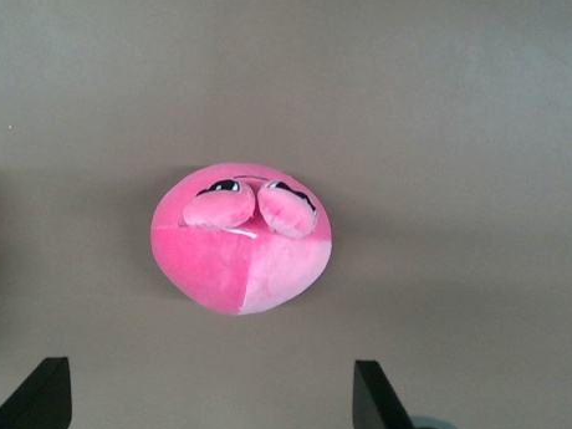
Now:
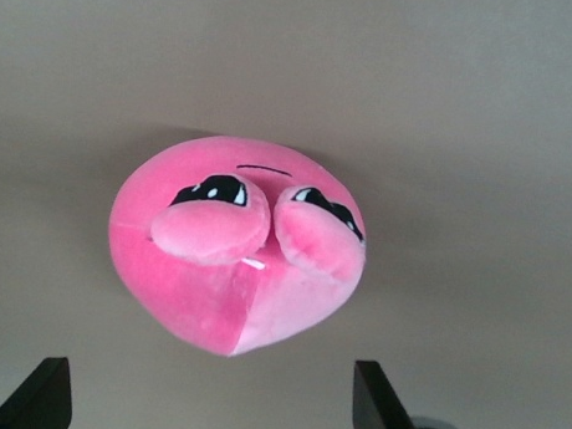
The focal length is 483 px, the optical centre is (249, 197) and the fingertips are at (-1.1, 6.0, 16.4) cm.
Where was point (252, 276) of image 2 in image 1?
[249, 244]
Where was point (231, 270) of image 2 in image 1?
[236, 242]
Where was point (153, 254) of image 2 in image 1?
[183, 240]
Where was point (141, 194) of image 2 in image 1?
[171, 204]
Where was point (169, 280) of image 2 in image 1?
[196, 257]
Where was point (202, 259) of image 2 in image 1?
[215, 223]
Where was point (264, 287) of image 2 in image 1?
[257, 250]
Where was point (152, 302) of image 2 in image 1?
[185, 279]
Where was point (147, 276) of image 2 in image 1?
[180, 258]
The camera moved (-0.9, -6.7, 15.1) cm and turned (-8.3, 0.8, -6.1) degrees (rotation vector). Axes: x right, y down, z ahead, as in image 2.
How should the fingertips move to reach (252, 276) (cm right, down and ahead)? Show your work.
In image 1: (249, 244)
Lens distortion: small
Without the rotation = (249, 244) rotated by (8.3, -0.8, 6.1) degrees = (241, 173)
Parallax in y = 173 − 276 = -103 px
Pixels from centre = 173 − 197 = -24 px
Depth = (focal length × move down − pixels from centre × move ahead) / parallax = (483 × (-6.7) − (-24) × 15.1) / (-103) = (-3236.1 − (-362.4)) / (-103) = -2873.7 / (-103) = 27.9 cm
Right of the camera = (x − centre x) × depth / focal length = (252 − 249) × 27.9 / 483 = 0.2 cm
Down from the camera = (y − centre y) × depth / focal length = (276 − 197) × 27.9 / 483 = 4.6 cm
Offset = (right, down, depth) − fingertips = (0.2, 4.6, 27.9) − (-1.1, 6.0, 16.4) = (1.3, -1.4, 11.5) cm
Would the fingertips close on that exact spot? no
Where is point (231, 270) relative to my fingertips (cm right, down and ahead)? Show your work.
In image 1: (236, 242)
Lens distortion: small
Without the rotation = (236, 242) rotated by (8.3, -0.8, 6.1) degrees = (228, 170)
Parallax in y = 170 − 270 = -100 px
Pixels from centre = 170 − 197 = -27 px
Depth = (focal length × move down − pixels from centre × move ahead) / parallax = (483 × (-6.7) − (-27) × 15.1) / (-100) = (-3236.1 − (-407.7)) / (-100) = -2828.4 / (-100) = 28.3 cm
Right of the camera = (x − centre x) × depth / focal length = (231 − 249) × 28.3 / 483 = -1.1 cm
Down from the camera = (y − centre y) × depth / focal length = (270 − 197) × 28.3 / 483 = 4.3 cm
Offset = (right, down, depth) − fingertips = (-1.1, 4.3, 28.3) − (-1.1, 6.0, 16.4) = (0.0, -1.7, 11.9) cm
Would the fingertips close on that exact spot? no
